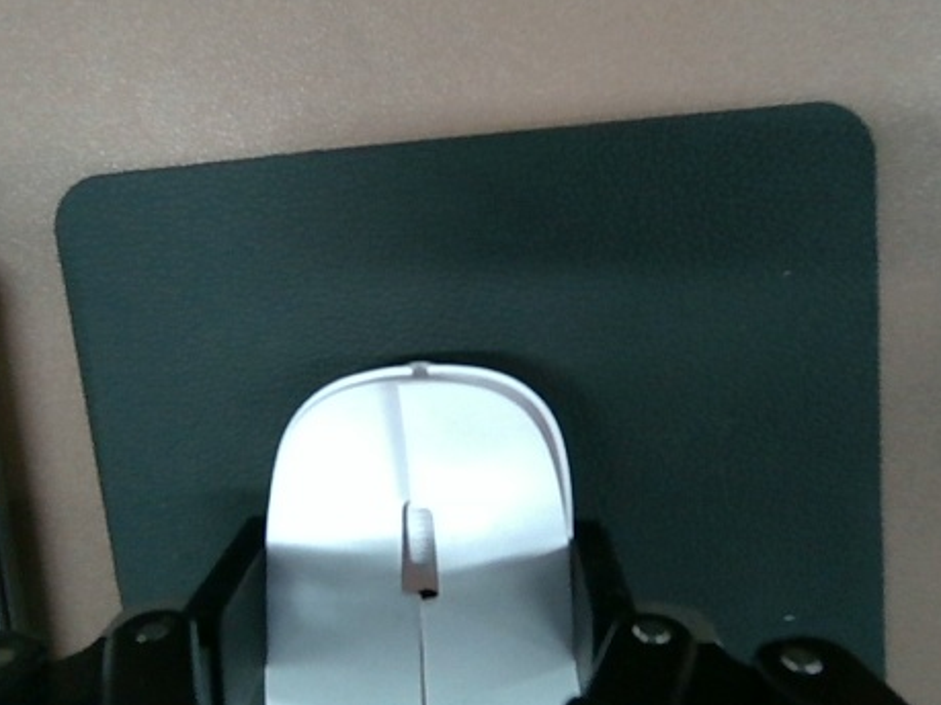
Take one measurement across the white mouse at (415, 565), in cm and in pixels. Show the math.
Real size ≈ 5.3 cm
Opposite edges: (267, 565), (577, 565)
Size in pixels = 577 − 267 = 310 px
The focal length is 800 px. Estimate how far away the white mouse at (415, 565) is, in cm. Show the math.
Distance = focal length × real size ÷ size in pixels = 800 × 5.3 ÷ 310 = 13.7 cm
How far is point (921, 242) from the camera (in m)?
0.155
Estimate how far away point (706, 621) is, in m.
0.154
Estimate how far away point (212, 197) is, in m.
0.156
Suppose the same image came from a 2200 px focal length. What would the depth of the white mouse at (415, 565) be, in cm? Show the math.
Distance = focal length × real size ÷ size in pixels = 2200 × 5.3 ÷ 310 = 37.6 cm
